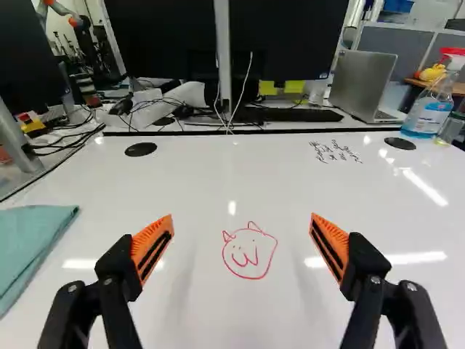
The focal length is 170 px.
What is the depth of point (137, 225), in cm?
30.8
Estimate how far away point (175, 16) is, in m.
0.470
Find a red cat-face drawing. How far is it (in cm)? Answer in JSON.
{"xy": [250, 251], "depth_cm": 27.0}
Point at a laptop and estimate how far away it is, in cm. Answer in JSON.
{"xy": [363, 83], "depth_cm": 66.3}
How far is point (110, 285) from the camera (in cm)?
10.1
